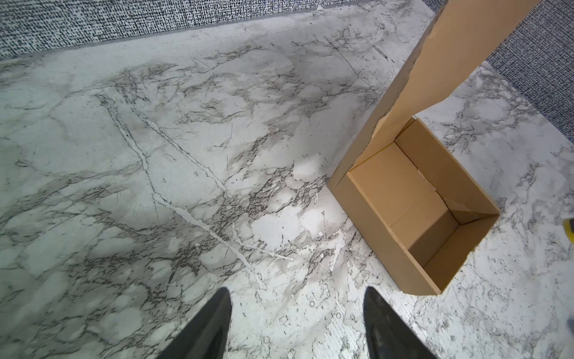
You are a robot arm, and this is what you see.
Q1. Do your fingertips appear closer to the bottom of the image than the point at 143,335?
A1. no

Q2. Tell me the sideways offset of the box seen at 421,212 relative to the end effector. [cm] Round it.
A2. right by 18

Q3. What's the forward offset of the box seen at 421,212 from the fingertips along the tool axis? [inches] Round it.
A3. 7

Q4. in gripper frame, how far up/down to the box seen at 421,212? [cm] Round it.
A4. down by 7

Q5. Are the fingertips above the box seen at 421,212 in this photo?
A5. no

